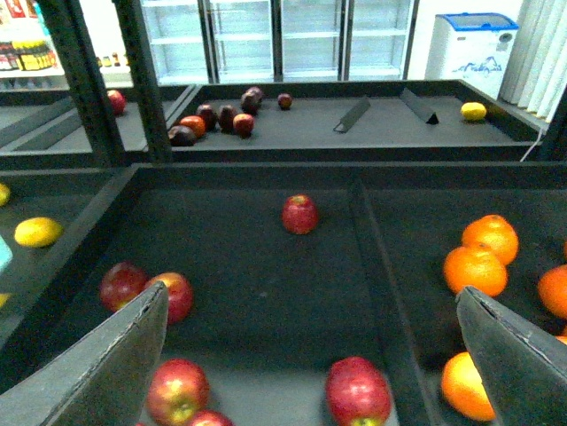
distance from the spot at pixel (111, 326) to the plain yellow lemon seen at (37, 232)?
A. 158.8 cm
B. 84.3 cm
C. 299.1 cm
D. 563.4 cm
B
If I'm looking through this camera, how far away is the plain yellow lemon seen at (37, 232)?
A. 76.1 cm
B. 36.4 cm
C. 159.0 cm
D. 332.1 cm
A
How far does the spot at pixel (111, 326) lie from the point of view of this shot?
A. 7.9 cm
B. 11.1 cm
A
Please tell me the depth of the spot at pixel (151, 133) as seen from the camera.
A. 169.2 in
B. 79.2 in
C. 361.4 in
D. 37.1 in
D
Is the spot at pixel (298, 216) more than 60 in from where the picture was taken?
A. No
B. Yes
A
